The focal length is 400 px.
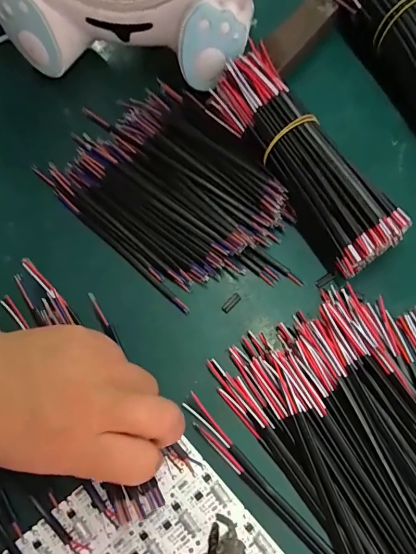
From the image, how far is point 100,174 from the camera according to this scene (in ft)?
1.099

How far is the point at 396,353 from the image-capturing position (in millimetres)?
256

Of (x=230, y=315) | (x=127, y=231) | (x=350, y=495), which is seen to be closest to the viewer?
(x=350, y=495)

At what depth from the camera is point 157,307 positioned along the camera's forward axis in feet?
0.976

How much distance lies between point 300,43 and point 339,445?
332 mm

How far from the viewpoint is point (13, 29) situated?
363mm

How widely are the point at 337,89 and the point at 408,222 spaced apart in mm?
156

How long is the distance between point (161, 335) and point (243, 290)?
69 mm

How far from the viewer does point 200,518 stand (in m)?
0.224

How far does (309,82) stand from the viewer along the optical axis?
14.58 inches

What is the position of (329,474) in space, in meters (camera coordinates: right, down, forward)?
(0.075, 0.122, 0.221)

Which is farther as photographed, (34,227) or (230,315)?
(34,227)

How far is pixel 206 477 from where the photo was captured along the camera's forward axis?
0.235 meters

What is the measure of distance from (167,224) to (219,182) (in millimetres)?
52

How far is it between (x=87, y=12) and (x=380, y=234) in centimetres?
27.3

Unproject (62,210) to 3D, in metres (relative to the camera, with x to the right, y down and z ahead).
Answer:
(-0.110, -0.046, 0.331)

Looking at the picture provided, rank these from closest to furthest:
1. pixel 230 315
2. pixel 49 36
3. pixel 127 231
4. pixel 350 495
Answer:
pixel 350 495
pixel 230 315
pixel 127 231
pixel 49 36

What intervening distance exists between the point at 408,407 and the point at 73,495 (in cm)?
22.1

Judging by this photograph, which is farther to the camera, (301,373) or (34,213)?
(34,213)

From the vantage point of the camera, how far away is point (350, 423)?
23.0 centimetres

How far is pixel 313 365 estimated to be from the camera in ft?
0.819

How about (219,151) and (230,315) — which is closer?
(230,315)

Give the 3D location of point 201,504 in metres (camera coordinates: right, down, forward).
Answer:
(-0.004, 0.144, 0.228)
